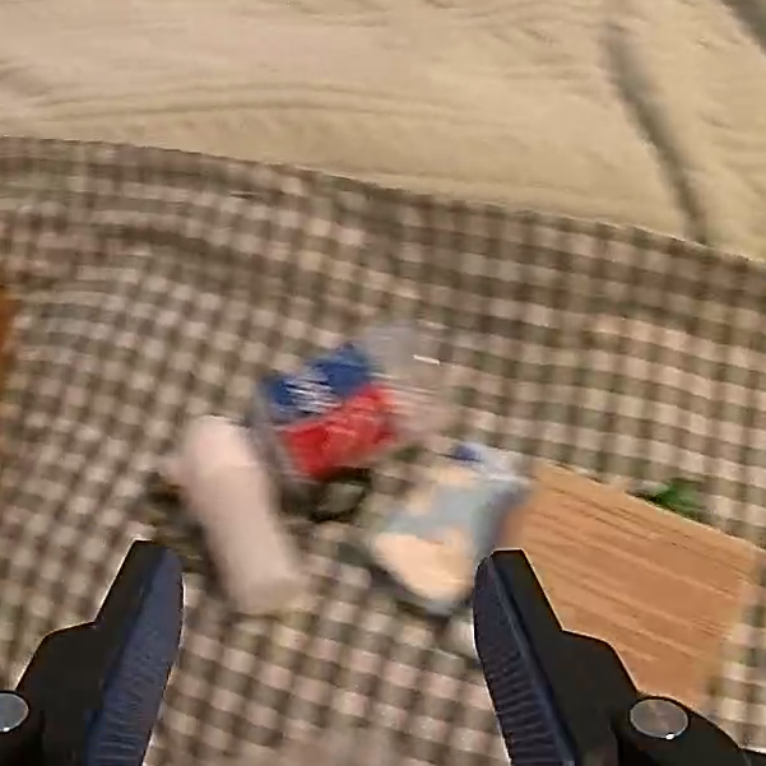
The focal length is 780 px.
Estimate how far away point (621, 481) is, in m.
0.34
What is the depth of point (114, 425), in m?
0.40
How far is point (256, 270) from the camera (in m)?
0.42
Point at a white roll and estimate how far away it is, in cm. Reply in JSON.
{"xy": [238, 515], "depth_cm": 34.6}
